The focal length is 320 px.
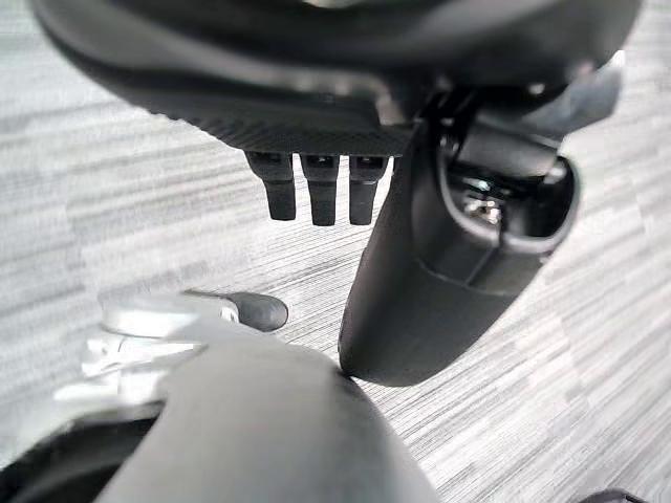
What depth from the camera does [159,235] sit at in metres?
0.534

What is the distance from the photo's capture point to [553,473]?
780 mm

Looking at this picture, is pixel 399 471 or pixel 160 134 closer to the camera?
pixel 399 471

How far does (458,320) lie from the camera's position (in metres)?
0.067

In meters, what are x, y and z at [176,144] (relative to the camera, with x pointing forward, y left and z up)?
(0.542, 0.296, 0.203)

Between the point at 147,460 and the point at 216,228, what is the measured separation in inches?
20.36

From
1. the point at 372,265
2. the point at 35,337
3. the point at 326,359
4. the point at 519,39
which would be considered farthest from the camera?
the point at 35,337

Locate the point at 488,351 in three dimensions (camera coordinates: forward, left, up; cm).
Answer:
(71.3, -30.8, -19.8)

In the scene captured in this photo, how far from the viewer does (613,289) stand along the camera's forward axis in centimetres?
85.1

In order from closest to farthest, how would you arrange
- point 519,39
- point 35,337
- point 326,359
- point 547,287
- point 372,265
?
point 519,39 < point 372,265 < point 326,359 < point 35,337 < point 547,287

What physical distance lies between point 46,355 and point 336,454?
2.041 ft

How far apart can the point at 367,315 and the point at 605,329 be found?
3.391 feet

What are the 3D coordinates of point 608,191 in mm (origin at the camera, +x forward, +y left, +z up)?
(838, -680, 190)

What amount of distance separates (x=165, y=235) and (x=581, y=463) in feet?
3.618

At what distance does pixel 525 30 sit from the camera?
0.036 metres

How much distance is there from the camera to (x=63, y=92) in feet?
1.634

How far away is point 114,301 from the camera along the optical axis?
0.510 m

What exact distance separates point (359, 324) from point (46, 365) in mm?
634

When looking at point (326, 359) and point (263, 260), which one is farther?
point (263, 260)

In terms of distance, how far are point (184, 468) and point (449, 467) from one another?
0.767 metres

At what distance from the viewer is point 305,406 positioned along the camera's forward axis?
100mm

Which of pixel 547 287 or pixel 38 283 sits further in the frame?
pixel 547 287

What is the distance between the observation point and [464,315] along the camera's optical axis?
0.065 m
